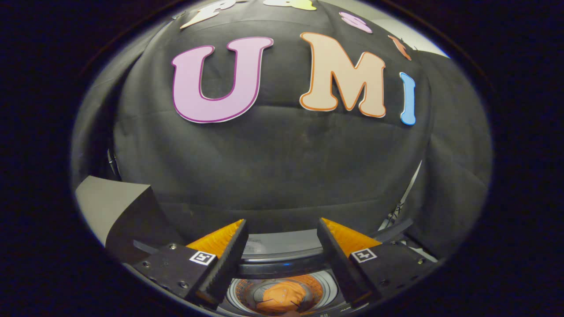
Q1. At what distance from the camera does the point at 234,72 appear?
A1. Maybe 30.8 centimeters.

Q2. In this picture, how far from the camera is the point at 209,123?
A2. The point at 209,123 sits about 36.1 centimeters away.

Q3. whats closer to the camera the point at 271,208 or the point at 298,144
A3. The point at 298,144 is closest.

